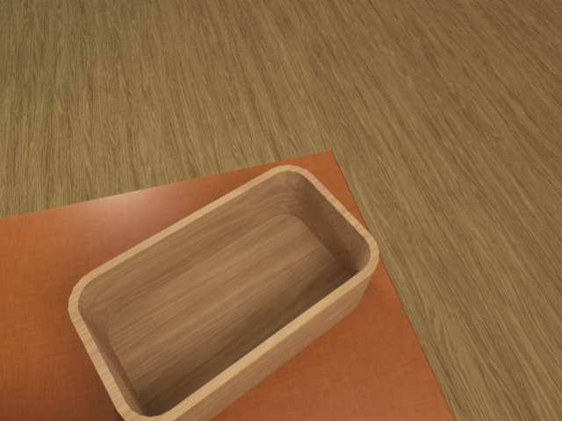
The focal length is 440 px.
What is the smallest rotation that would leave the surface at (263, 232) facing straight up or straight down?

Roughly 0°

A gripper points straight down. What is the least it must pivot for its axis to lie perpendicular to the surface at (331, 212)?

Roughly 90°

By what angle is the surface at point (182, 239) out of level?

Roughly 90°

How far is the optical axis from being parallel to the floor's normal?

Roughly 33°

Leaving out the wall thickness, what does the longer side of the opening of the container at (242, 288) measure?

Roughly 8.2 inches

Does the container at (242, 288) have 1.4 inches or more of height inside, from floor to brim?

Yes

